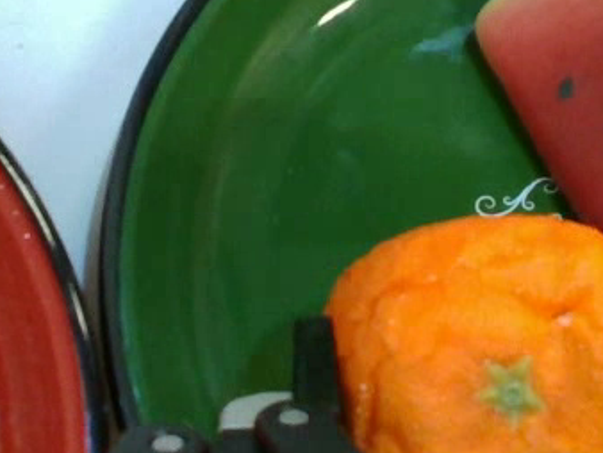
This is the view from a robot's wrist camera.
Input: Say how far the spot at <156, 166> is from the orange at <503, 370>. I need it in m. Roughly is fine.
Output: It's about 0.11 meters.
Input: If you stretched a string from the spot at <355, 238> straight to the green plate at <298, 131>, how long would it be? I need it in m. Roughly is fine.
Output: The distance is about 0.03 meters.
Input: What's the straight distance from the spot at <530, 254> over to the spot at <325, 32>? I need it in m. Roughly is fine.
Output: Approximately 0.12 meters.
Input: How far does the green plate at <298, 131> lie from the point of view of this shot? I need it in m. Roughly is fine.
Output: Maybe 0.26 meters.
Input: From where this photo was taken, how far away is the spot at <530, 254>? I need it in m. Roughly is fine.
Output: Depth: 0.17 meters.
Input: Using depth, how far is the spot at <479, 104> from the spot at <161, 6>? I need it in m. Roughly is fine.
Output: The distance is about 0.09 meters.
